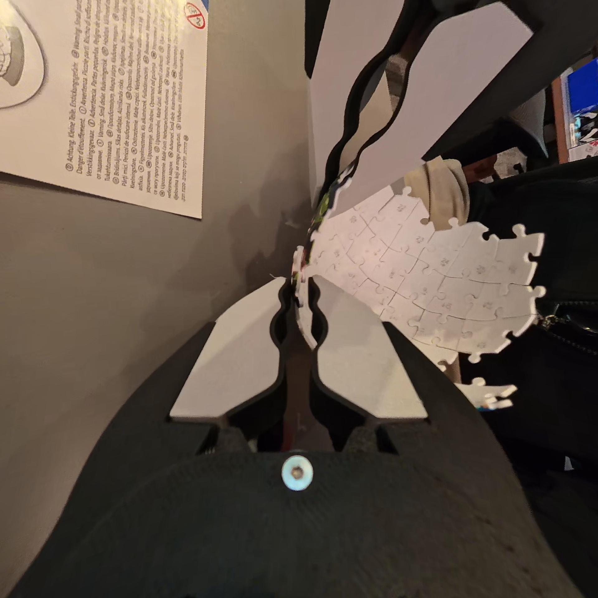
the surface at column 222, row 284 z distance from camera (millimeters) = 144
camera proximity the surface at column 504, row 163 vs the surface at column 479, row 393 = surface at column 479, row 393
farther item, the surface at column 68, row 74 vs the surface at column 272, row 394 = surface at column 68, row 74
